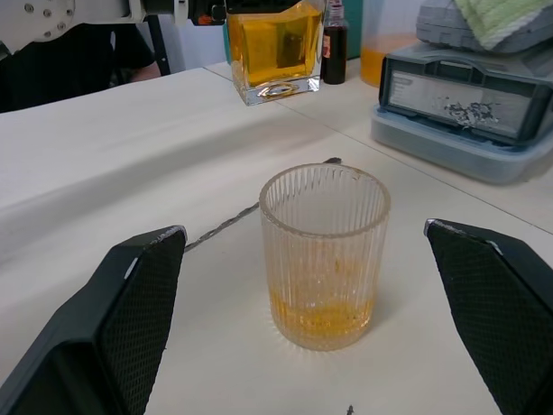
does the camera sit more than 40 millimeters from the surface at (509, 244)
yes
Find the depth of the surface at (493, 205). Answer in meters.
approx. 0.320 meters
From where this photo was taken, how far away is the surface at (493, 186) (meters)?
approx. 0.342 meters
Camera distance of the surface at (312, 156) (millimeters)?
approx. 406 millimeters
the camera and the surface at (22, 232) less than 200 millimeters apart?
no
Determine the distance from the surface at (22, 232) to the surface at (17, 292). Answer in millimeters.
approx. 79 millimeters
